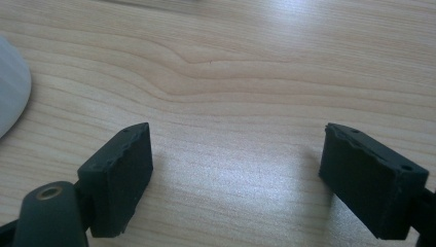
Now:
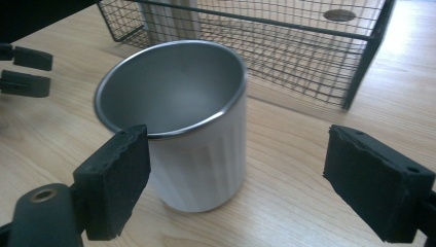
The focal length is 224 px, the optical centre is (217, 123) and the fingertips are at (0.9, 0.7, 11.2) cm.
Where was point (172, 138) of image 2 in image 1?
out of view
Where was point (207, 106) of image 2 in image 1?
out of view
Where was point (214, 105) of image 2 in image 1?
out of view
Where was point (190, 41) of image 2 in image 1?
out of view
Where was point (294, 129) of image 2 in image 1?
[127, 28]
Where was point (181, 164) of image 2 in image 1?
out of view
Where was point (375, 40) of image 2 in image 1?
out of view
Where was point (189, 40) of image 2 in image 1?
out of view
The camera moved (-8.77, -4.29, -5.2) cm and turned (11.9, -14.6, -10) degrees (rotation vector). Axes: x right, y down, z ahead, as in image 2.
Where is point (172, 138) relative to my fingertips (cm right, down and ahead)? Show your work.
Match in image 1: out of view, so can't triangulate
Depth by eye ≈ 10.7 cm
Right of the camera = (x − centre x) × depth ÷ focal length = (172 − 217) × 10.7 ÷ 224 = -2.1 cm
Down from the camera = (y − centre y) × depth ÷ focal length = (138 − 123) × 10.7 ÷ 224 = 0.7 cm
From the fingertips = (right, down, depth) − fingertips = (-2.1, 0.7, 10.7) − (0.9, 0.7, 11.2) = (-3.0, 0.0, -0.5) cm
If I closed now, would that point be between the fingertips? maybe
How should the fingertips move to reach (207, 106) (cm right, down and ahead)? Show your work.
Match in image 1: out of view, so can't triangulate
Depth by eye ≈ 18.0 cm
Right of the camera = (x − centre x) × depth ÷ focal length = (207 − 217) × 18.0 ÷ 224 = -0.8 cm
Down from the camera = (y − centre y) × depth ÷ focal length = (106 − 123) × 18.0 ÷ 224 = -1.4 cm
From the fingertips = (right, down, depth) − fingertips = (-0.8, -1.4, 18.0) − (0.9, 0.7, 11.2) = (-1.7, -2.1, 6.8) cm
If I closed now, would that point be between the fingertips? no
